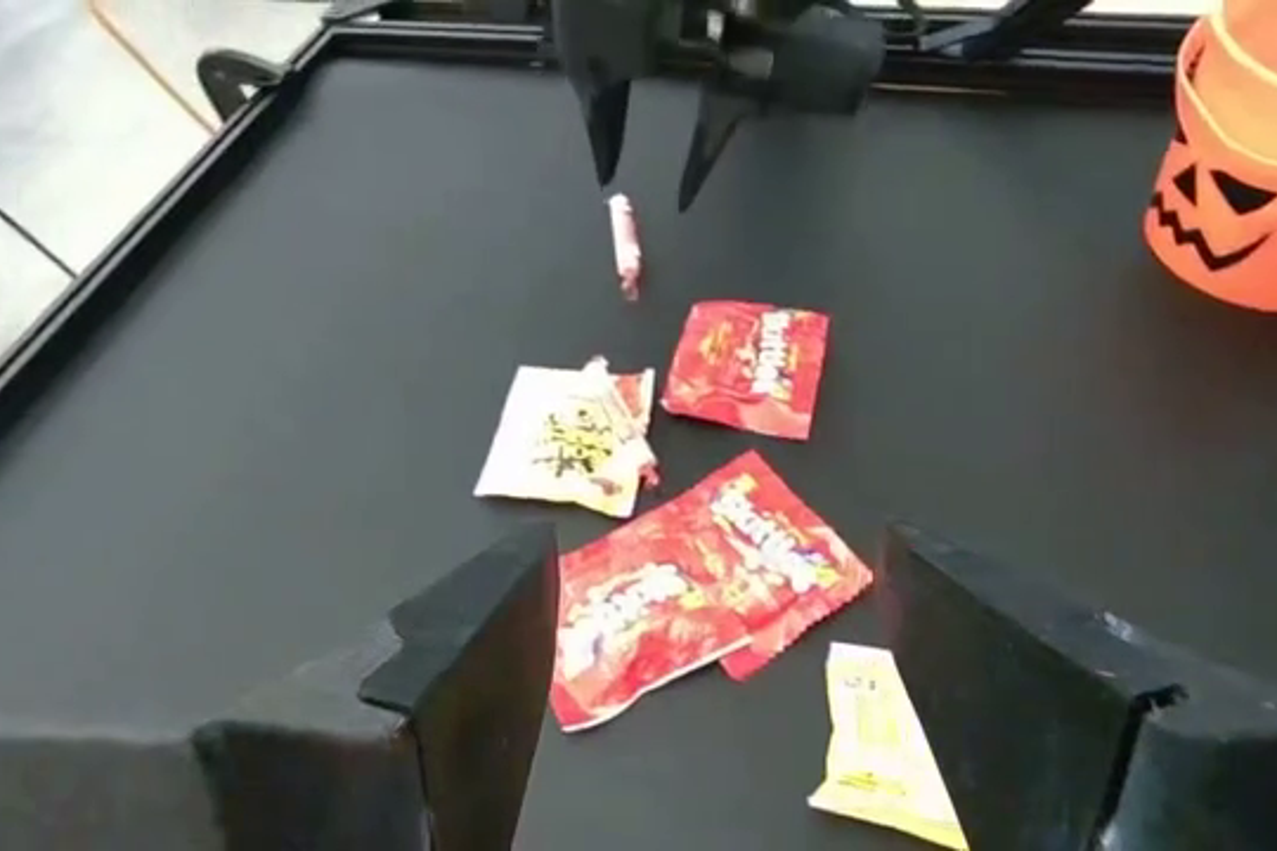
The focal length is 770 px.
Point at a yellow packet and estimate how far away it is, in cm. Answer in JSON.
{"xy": [885, 788], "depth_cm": 26.3}
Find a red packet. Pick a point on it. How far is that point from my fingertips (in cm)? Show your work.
Where the fingertips would meet: at (717, 567), depth ≈ 11.0 cm
Red packet: at (748, 362), depth ≈ 38.9 cm
Forward = object depth - fingertip depth = 38.9 - 11.0 = 27.9 cm
Right of the fingertips ≈ 4.1 cm
Down from the fingertips ≈ -5.5 cm
Straight-line distance = √(forward² + right² + down²) = √(27.9² + 4.1² + (-5.5)²) = 28.7 cm
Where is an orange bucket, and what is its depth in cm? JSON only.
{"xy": [1273, 199], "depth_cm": 33.6}
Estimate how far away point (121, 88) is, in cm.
235.9
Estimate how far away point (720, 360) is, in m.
0.391
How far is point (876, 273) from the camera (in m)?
0.423
